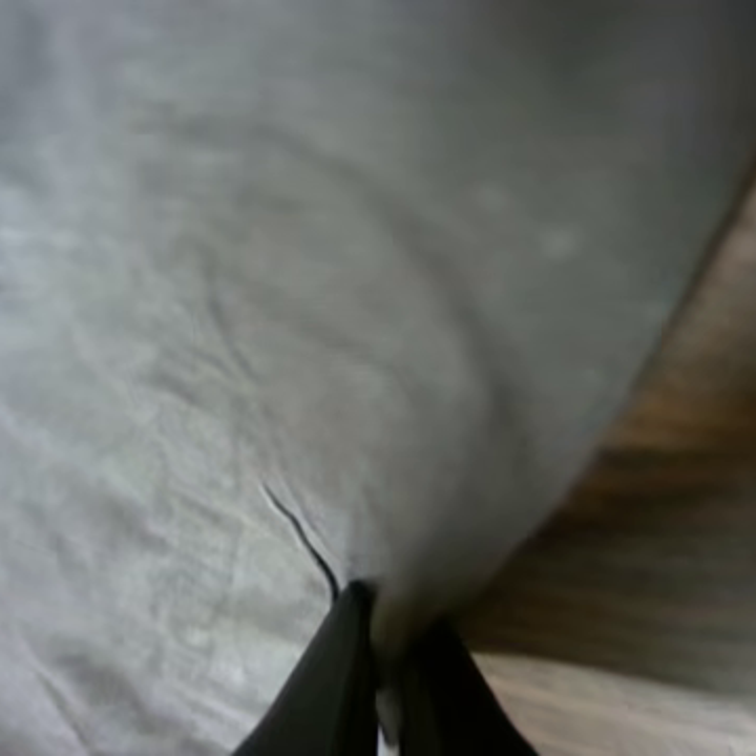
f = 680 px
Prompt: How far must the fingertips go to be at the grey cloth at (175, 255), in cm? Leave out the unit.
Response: 6.0

